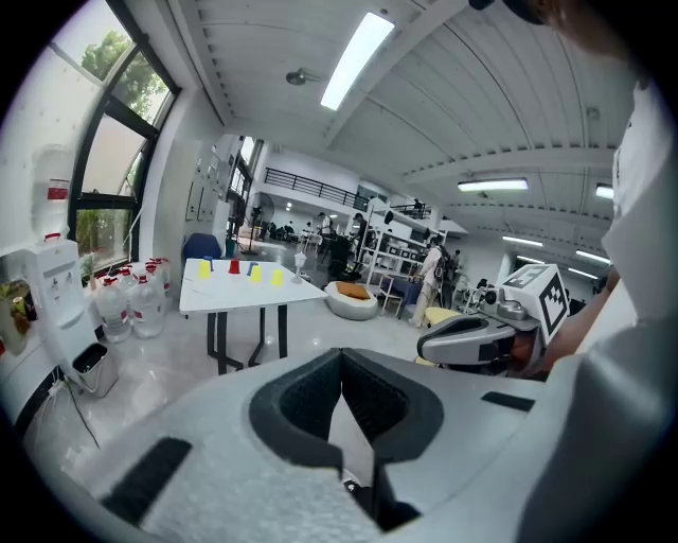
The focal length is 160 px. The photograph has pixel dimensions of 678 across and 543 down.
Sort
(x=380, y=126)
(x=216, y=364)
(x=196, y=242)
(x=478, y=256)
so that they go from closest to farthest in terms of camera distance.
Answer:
(x=216, y=364) < (x=196, y=242) < (x=380, y=126) < (x=478, y=256)

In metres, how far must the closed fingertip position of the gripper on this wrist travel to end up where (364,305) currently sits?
2.323

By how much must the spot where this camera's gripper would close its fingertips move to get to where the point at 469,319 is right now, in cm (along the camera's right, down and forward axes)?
(16.0, 1.0, 5.7)

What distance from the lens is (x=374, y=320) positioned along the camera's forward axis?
243.1 centimetres

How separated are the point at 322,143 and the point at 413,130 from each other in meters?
1.701

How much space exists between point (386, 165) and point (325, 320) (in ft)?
11.066

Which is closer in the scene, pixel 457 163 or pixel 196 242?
pixel 196 242

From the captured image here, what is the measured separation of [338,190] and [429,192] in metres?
2.809

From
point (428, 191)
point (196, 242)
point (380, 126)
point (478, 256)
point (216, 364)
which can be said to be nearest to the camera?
point (216, 364)

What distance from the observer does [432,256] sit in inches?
86.21

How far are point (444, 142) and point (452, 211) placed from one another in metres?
2.999

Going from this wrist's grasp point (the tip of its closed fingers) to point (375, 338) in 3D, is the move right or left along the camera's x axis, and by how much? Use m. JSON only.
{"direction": "right", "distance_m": 0.471}

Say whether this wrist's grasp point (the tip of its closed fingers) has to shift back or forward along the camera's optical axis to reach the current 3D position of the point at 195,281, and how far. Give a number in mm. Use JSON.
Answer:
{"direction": "forward", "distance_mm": 495}

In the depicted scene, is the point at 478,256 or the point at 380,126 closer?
the point at 380,126

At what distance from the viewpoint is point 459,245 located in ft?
16.254

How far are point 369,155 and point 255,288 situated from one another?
337.7 cm

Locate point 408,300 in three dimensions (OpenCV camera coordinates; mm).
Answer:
(1141, 499, 2483)

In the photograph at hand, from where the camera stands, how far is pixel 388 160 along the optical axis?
286.7 cm

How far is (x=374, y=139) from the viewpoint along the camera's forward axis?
7.476ft

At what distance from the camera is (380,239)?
2.934 meters

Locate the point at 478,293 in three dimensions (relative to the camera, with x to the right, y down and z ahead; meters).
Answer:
(3.983, 0.655, 3.703)

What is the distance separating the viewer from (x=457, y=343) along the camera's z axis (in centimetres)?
12.8

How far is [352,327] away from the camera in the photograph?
7.025ft

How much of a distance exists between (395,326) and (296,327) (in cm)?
153.1

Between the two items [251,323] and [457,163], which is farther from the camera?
[457,163]

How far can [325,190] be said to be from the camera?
16.107 feet

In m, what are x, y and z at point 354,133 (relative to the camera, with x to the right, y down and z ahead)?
(0.263, -2.342, 2.229)
